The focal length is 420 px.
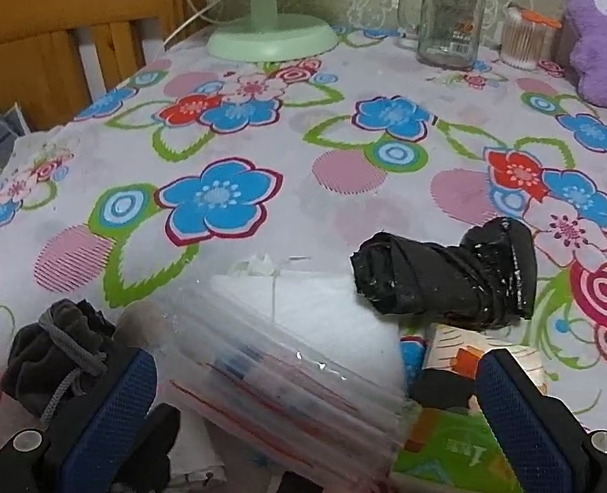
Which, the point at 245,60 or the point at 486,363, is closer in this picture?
the point at 486,363

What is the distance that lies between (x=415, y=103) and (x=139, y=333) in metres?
0.320

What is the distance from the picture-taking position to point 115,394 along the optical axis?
8.8 centimetres

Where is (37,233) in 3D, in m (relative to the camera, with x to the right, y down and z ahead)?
(-0.189, -0.008, 0.258)

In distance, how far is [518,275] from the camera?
7.25 inches

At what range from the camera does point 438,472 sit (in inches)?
5.12

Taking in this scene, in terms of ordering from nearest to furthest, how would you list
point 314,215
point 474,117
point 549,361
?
point 549,361 → point 314,215 → point 474,117

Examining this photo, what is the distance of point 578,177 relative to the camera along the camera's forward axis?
294 millimetres

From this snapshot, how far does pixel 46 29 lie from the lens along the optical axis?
64.0 cm

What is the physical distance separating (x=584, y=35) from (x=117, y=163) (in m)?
0.549

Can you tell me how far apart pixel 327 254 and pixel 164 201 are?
119mm

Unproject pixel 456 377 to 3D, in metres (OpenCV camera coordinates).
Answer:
(0.061, 0.053, 0.157)

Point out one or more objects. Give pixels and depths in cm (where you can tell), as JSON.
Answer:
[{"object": "wooden headboard", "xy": [45, 42], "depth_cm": 66.5}, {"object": "clear plastic-wrapped tissue pack", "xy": [291, 370]}, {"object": "rolled black plastic bag", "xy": [445, 278], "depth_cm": 17.0}]

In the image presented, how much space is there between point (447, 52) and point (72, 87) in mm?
721

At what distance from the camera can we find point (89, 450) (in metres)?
0.072

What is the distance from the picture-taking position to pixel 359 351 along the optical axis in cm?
17.1

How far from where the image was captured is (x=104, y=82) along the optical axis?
0.710 meters
